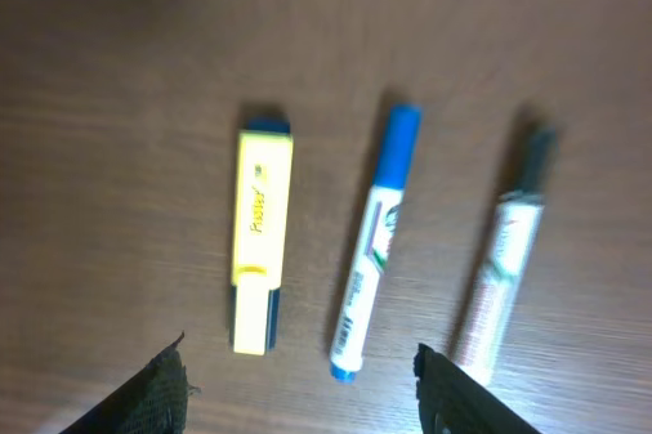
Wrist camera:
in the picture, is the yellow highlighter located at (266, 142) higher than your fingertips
yes
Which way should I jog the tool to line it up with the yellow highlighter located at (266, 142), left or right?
left
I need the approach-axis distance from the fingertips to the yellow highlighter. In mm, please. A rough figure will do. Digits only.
124
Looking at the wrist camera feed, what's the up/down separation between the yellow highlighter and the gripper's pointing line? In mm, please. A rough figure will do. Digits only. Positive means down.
-22
